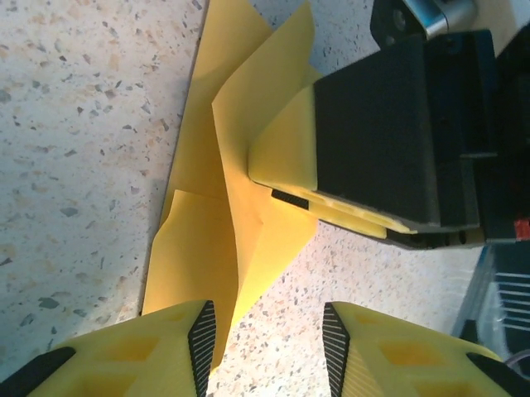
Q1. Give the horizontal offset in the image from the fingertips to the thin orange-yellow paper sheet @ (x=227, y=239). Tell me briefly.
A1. 1.7 cm left, roughly.

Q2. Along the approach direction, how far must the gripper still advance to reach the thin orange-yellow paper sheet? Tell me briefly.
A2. 4.2 cm in the pointing direction.

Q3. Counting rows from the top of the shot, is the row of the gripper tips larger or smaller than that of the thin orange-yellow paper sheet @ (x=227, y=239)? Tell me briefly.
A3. The row number is larger for the gripper tips.

